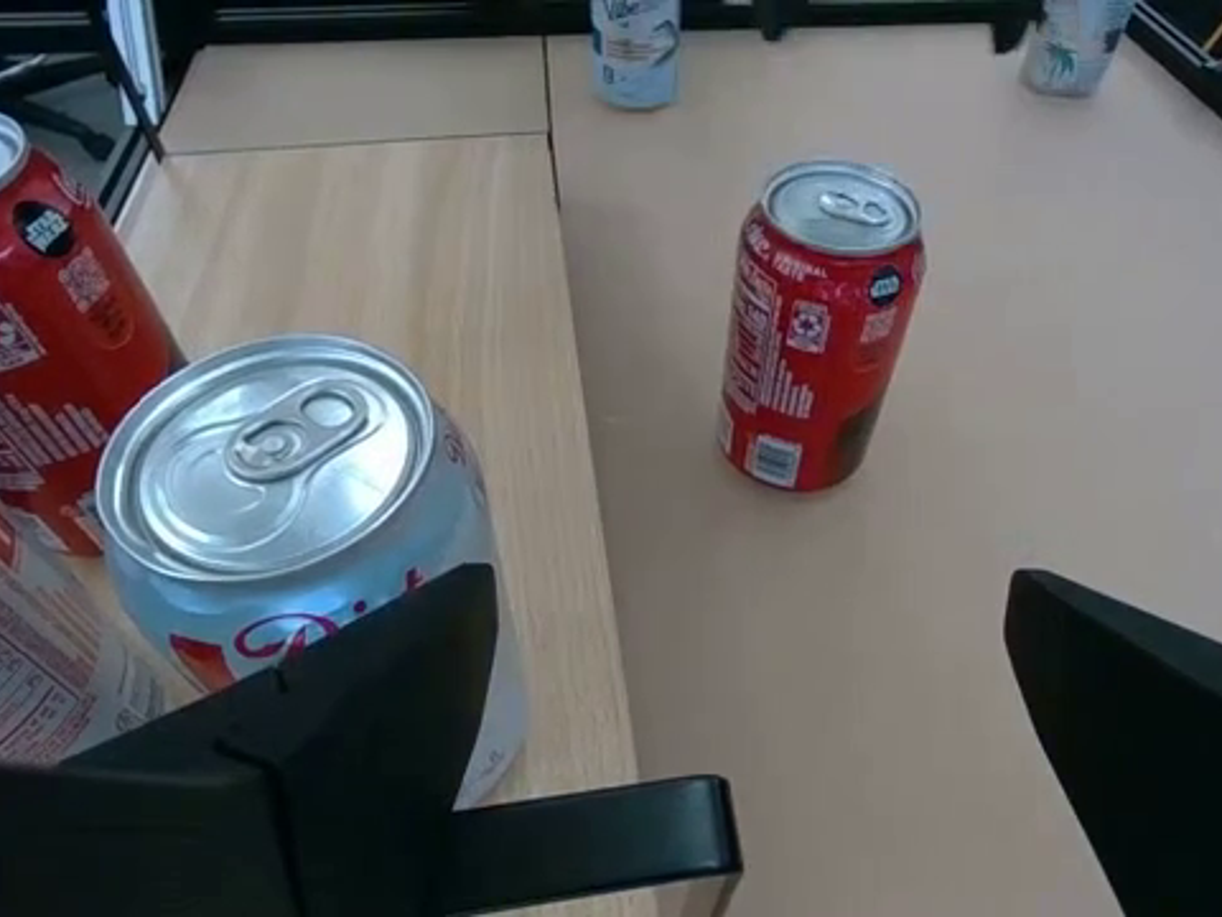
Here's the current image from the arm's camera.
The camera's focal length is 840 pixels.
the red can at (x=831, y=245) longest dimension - 0.129 m
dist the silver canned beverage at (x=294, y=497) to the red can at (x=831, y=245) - 0.187 m
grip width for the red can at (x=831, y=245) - 0.062 m
